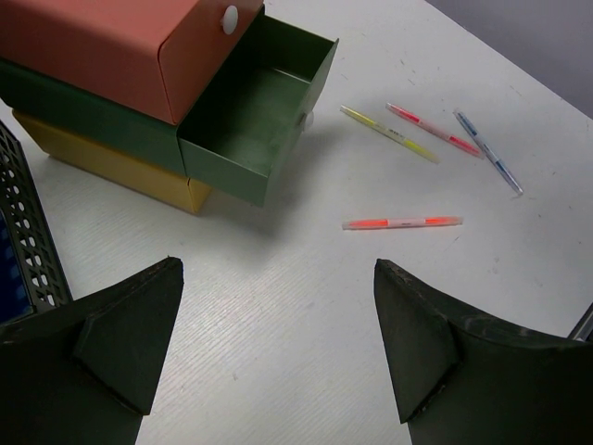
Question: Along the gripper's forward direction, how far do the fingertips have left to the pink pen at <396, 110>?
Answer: 37.8 cm

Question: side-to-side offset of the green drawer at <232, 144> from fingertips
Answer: left 5.4 cm

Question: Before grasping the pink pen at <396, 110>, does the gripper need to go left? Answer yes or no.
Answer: no

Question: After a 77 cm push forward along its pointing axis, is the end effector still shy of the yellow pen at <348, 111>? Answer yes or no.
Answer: no

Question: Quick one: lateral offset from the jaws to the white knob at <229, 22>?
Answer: left 4.5 cm

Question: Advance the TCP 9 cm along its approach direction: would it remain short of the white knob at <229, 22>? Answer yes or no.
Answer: yes

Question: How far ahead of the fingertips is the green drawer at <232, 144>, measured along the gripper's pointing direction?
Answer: 21.5 cm

